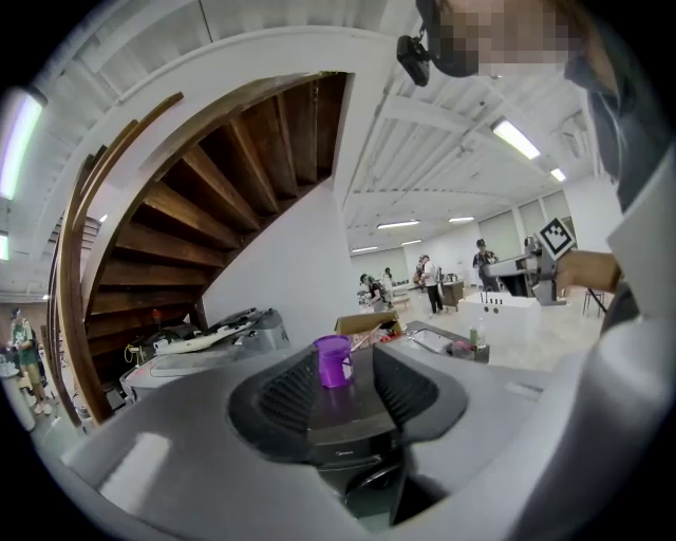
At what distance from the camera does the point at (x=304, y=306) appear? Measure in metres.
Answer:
1.636 metres.
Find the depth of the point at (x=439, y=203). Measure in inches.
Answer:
126.2 inches.
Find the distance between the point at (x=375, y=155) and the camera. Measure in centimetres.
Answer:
162.0 centimetres.
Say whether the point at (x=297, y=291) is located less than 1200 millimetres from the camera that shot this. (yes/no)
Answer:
No.
